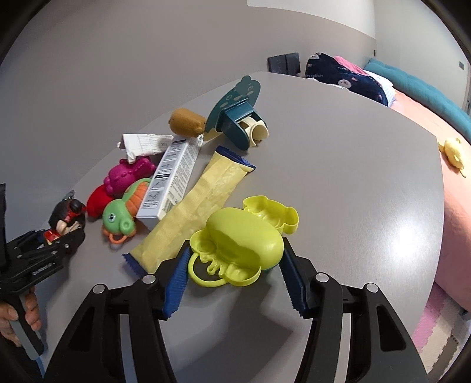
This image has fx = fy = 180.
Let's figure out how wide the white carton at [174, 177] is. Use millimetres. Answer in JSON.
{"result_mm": 37}

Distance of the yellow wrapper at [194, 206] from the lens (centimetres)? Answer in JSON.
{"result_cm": 14.2}

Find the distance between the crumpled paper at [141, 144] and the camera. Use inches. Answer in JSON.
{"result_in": 7.5}

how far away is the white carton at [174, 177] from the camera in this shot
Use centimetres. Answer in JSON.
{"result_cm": 16.5}

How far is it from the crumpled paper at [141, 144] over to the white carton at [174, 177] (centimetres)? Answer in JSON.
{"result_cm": 7.4}

